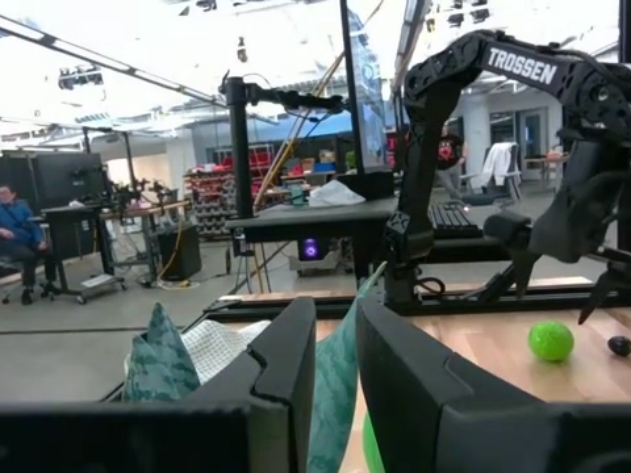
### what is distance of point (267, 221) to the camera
approximately 108.4 cm

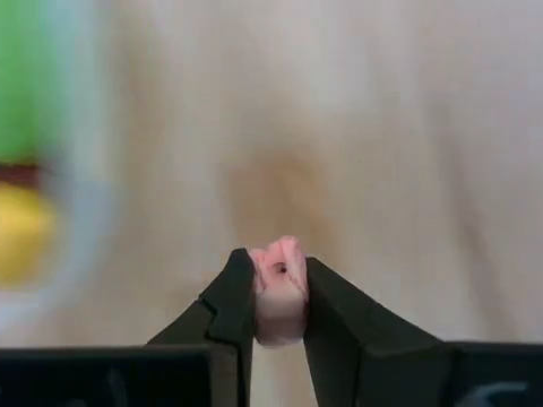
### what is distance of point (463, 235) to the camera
approximately 17.1 cm

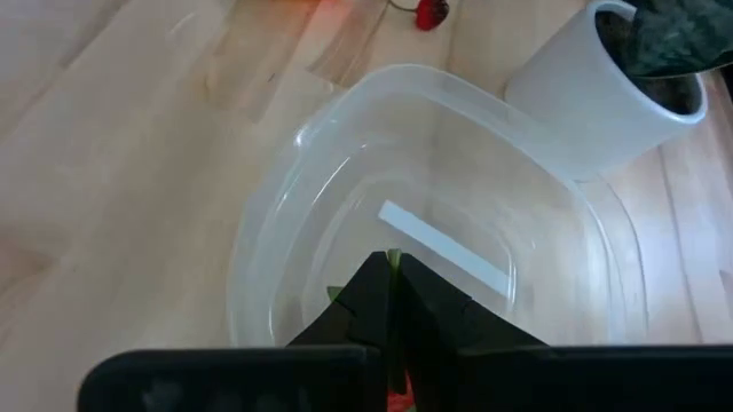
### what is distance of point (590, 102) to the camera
approximately 21.4 cm

